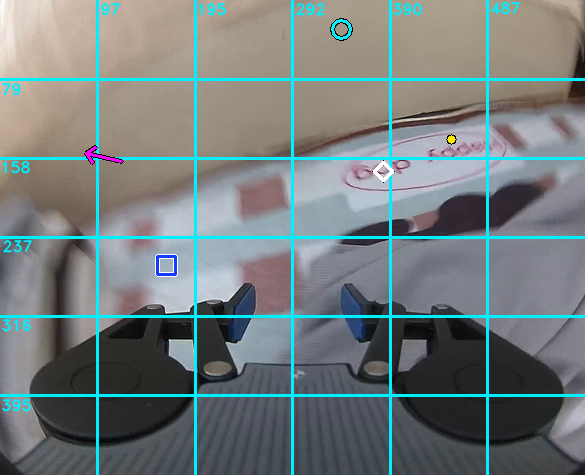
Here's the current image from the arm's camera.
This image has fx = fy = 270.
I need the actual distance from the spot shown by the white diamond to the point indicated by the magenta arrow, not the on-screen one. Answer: Approximately 42.6 centimetres.
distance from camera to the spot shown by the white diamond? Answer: That's 28.7 centimetres.
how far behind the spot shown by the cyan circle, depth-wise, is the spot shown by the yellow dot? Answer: My estimate is 5.2 centimetres.
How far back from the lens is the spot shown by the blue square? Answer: 27.4 centimetres or so.
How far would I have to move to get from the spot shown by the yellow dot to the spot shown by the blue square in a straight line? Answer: Approximately 39.0 centimetres.
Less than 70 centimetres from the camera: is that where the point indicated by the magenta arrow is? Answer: Yes.
